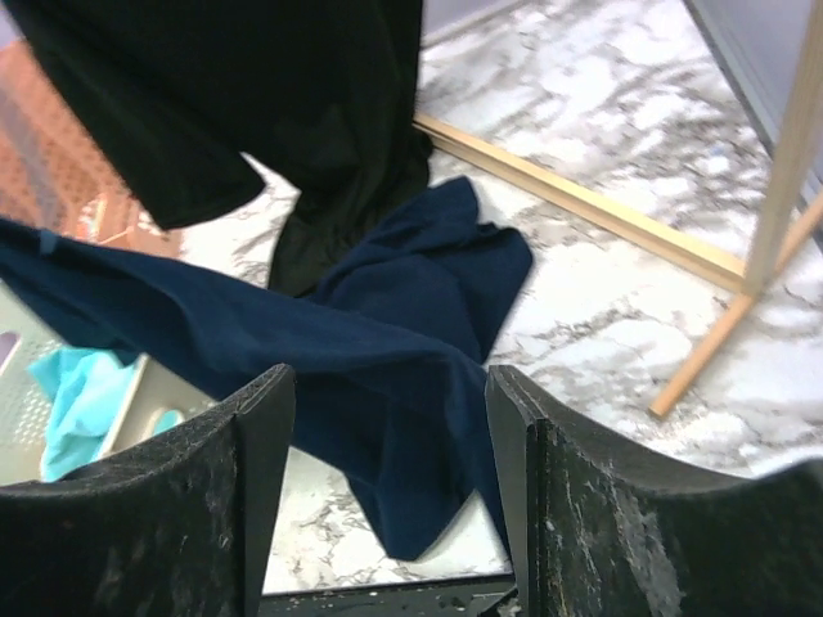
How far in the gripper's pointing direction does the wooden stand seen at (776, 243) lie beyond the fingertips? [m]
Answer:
Still 0.176 m.
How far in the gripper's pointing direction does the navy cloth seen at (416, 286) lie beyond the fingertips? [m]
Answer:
Still 0.280 m.
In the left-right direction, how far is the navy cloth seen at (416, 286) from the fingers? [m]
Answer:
Roughly 0.013 m right.
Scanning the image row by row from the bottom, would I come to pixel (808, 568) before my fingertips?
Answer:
Yes.
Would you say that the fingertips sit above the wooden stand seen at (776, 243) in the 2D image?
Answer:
No.
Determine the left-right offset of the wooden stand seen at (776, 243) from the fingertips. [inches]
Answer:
About 10.4 in right.
